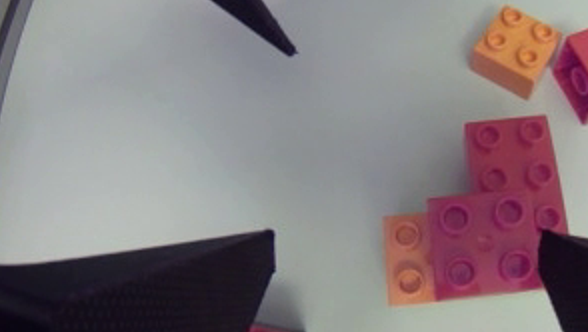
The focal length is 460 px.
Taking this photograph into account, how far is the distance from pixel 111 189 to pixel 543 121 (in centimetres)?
21.5

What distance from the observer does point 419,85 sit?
0.205 metres

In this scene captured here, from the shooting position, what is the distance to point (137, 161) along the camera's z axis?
9.43 inches

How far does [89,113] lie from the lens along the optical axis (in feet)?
0.866

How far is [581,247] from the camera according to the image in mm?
82

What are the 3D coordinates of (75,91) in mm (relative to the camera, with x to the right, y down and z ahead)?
(-148, -44, 275)

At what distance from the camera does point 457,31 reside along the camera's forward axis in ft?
0.683

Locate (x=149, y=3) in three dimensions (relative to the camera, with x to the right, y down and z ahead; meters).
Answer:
(-0.102, -0.103, 0.281)

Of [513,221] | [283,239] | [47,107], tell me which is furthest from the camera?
[47,107]

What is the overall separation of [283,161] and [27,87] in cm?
22.2

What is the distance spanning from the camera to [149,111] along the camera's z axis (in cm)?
24.8

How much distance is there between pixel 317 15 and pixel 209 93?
0.071 metres

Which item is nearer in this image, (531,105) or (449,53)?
(531,105)

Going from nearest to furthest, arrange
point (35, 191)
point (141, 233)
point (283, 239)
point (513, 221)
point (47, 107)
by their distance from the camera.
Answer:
1. point (513, 221)
2. point (283, 239)
3. point (141, 233)
4. point (35, 191)
5. point (47, 107)

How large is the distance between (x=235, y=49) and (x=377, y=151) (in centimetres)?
10.0

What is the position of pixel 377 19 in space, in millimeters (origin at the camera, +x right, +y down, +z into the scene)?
(41, -76, 224)

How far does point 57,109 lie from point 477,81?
0.259m

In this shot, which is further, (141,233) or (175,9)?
(175,9)

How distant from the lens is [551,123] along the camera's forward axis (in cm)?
17.9

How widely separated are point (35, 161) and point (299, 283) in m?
0.197

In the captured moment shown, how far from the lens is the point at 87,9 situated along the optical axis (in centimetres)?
30.2

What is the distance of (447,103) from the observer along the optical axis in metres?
0.198

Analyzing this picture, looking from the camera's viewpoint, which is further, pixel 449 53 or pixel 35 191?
pixel 35 191
